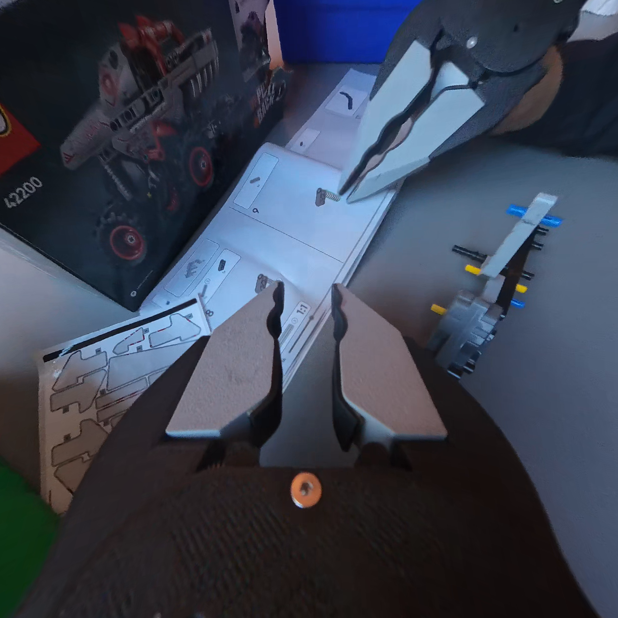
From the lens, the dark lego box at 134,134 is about 5.9 in away.
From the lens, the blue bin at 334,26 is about 12.2 in away.
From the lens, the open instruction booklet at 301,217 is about 8.7 in away.
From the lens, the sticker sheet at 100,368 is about 7.1 in away.
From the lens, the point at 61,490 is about 6.0 in away.
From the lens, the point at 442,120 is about 6.8 in away.
